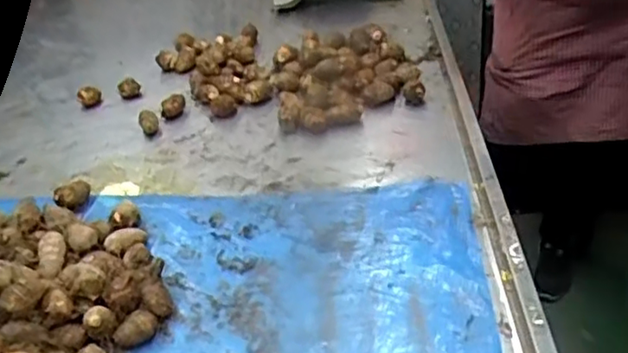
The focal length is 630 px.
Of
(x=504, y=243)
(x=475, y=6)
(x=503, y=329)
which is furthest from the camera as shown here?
(x=475, y=6)

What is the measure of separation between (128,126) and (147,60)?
238mm

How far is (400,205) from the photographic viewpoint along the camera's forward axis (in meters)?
0.86

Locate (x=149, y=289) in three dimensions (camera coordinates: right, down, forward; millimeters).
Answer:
(-190, 130, 730)

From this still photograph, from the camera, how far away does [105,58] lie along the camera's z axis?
51.52 inches

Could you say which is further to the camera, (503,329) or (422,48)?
(422,48)

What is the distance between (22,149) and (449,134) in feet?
2.33

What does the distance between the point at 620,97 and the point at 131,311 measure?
1057 mm

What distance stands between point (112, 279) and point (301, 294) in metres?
0.22

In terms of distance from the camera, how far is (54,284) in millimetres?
711

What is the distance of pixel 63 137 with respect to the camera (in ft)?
3.55

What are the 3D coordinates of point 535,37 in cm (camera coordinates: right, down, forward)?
(43.6, -27.3, 124.4)

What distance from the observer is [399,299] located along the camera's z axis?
0.73 m

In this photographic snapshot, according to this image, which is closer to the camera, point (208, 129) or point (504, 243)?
point (504, 243)

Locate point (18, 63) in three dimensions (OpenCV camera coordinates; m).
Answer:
(-0.607, -0.232, 1.301)

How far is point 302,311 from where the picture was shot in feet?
2.41

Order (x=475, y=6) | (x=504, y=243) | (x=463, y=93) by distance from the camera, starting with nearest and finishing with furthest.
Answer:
(x=504, y=243), (x=463, y=93), (x=475, y=6)

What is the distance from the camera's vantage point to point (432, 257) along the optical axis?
76.9cm

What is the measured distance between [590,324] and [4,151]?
55.08 inches

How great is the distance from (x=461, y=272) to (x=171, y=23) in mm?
992

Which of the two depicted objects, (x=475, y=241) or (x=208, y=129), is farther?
(x=208, y=129)

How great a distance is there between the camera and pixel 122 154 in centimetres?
101.6

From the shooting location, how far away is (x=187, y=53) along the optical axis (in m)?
1.23
